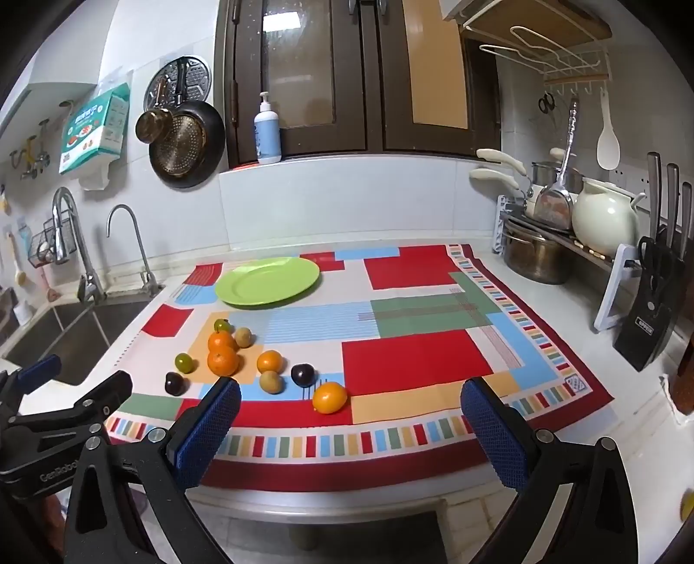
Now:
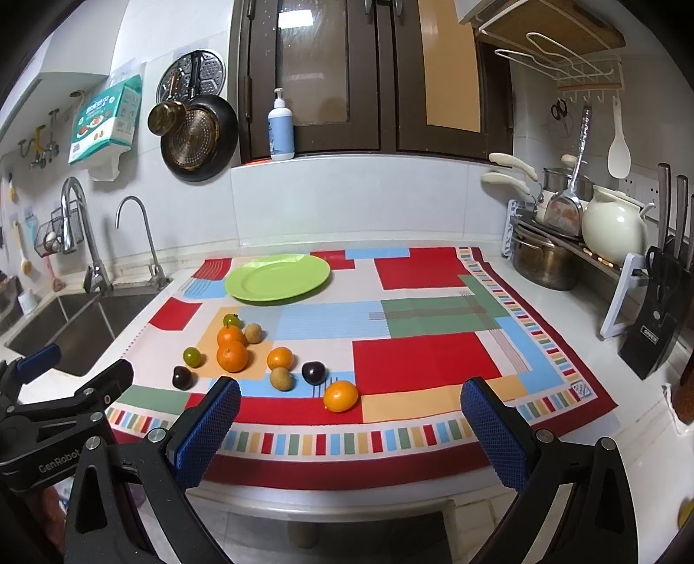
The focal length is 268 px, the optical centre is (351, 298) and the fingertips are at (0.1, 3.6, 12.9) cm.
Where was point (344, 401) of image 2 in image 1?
[333, 403]
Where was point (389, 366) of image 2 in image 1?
[378, 367]
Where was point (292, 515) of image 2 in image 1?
[288, 517]
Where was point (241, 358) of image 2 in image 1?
[232, 362]
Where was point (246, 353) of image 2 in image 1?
[236, 358]
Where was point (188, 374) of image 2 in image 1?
[180, 379]
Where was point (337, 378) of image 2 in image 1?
[326, 380]
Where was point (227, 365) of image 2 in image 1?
[217, 370]
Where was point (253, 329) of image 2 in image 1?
[243, 333]
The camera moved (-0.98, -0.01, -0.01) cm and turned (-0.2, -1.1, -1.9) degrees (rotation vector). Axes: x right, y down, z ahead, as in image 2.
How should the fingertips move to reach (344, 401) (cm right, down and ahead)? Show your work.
Match in image 1: (333, 403)
Lens distortion: small
Corrected for the turn = (333, 403) rotated by (0.2, 1.1, 1.9) degrees = (335, 401)
Disparity in x = 335 − 344 = -9 px, too small to triangulate
Depth ≈ 25.3 cm
Right of the camera ≈ -0.6 cm
Down from the camera ≈ 10.3 cm
Offset = (right, down, depth) − fingertips = (-0.6, 10.3, 25.3) − (0.1, 3.6, 12.9) = (-0.7, 6.7, 12.4) cm
Would closing now pinch that exact spot? no
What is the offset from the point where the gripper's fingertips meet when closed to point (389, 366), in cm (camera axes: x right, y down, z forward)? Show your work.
Match in image 1: (378, 367)
Lens distortion: small
Corrected for the turn = (378, 367) rotated by (0.2, 1.1, 1.9) degrees = (381, 367)
Disparity in x = 381 − 389 = -8 px, too small to triangulate
Depth ≈ 32.2 cm
Right of the camera ≈ 4.7 cm
Down from the camera ≈ 8.5 cm
Offset = (right, down, depth) − fingertips = (4.7, 8.5, 32.2) − (0.1, 3.6, 12.9) = (4.6, 4.9, 19.3) cm
Would closing now pinch that exact spot? no
